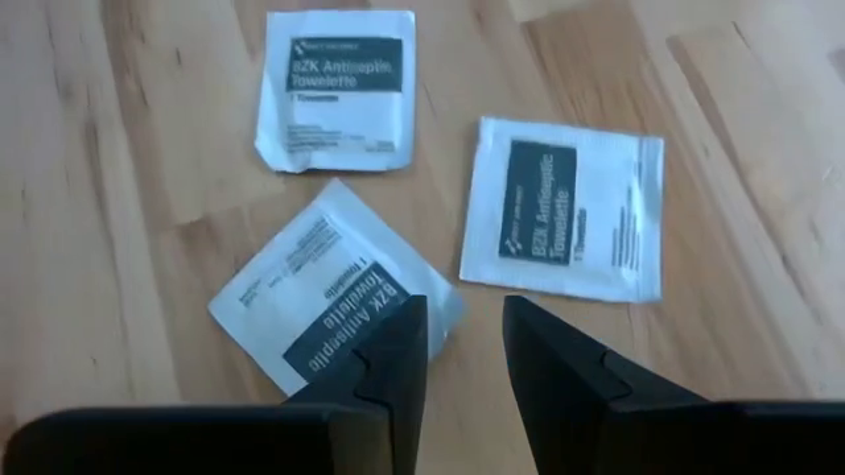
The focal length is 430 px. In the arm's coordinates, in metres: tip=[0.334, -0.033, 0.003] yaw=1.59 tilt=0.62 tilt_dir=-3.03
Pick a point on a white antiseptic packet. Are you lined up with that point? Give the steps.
White antiseptic packet: at (336, 272)
Going straight down, the gripper lands at: (468, 312)
Error right in the picture ≈ -0.036 m
Error up in the picture ≈ 0.011 m
Picture right, in the arm's axes = (cos(yaw), sin(yaw)) = (cos(1.59), sin(1.59)) = (-0.019, 1.000)
Picture up, in the arm's axes = (-sin(yaw), cos(yaw)) = (-1.000, -0.019)
Move = error right × picture right + error up × picture up = -0.036 × (-0.019, 1.000) + 0.011 × (-1.000, -0.019) = (-0.010, -0.036) m
Goal = tip + move = (0.334, -0.033) + (-0.010, -0.036) = (0.324, -0.069) m
Distance to move = √((-0.010)² + (-0.036)²) = 0.037 m
Lined up (within 0.02 m)? 0.037 ≥ 0.02, so no
